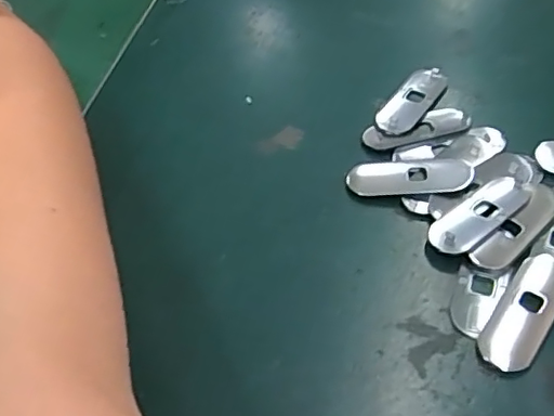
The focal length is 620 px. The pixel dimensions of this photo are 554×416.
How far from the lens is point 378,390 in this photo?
21.6 cm

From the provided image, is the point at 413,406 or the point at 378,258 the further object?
the point at 378,258

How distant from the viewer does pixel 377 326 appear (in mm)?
232

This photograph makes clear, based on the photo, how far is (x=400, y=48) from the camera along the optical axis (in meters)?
0.325

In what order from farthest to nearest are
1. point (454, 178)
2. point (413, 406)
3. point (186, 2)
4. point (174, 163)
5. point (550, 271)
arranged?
point (186, 2)
point (174, 163)
point (454, 178)
point (550, 271)
point (413, 406)

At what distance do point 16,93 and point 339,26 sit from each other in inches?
7.67

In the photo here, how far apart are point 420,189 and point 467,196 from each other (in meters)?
0.019

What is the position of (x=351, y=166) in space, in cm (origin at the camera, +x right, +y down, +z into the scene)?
(3.3, -1.9, 28.2)

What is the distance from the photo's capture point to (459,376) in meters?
0.217

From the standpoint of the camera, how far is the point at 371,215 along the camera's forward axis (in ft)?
0.864

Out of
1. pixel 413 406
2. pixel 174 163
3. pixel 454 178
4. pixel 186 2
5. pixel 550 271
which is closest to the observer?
pixel 413 406

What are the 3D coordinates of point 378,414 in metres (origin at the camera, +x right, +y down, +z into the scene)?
(0.034, 0.069, 0.211)

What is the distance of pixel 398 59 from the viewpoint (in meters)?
0.320

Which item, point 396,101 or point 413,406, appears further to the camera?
point 396,101

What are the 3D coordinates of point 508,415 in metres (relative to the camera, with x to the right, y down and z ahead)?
(0.076, 0.068, 0.208)

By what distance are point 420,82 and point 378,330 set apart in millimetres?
134

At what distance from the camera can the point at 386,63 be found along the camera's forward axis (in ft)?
1.048

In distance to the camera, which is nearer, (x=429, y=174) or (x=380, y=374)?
(x=380, y=374)

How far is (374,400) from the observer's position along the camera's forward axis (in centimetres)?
21.4

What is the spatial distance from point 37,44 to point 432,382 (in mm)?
204

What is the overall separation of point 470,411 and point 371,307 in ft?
0.163

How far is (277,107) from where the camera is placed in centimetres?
31.0

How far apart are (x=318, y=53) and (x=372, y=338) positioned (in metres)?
0.170
